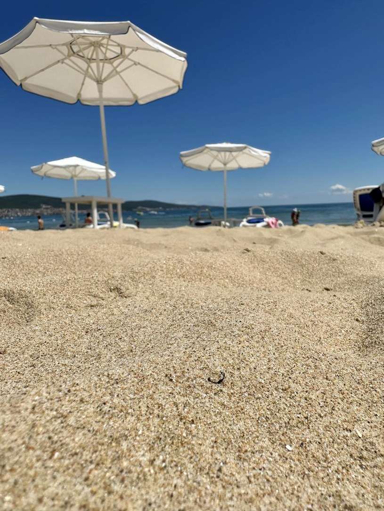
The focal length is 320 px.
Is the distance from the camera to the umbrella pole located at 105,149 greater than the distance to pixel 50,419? Yes
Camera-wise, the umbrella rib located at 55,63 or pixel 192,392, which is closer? pixel 192,392
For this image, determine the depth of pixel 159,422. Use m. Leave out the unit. 1.17
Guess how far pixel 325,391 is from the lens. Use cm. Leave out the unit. 128
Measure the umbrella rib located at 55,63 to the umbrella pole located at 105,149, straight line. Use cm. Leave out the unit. 113
